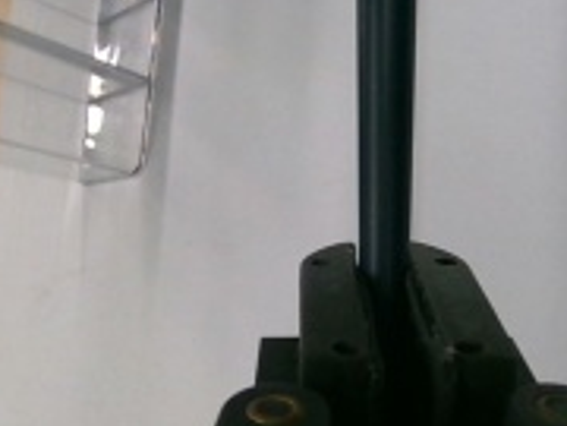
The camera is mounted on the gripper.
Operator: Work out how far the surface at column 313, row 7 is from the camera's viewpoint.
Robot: The z-distance from the camera to the surface at column 313, row 7 is 24.8 cm.
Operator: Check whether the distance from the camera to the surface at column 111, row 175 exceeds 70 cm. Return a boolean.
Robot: False
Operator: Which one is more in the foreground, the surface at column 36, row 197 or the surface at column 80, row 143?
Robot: In the comparison between the surface at column 36, row 197 and the surface at column 80, row 143, the closer to the camera is the surface at column 80, row 143.
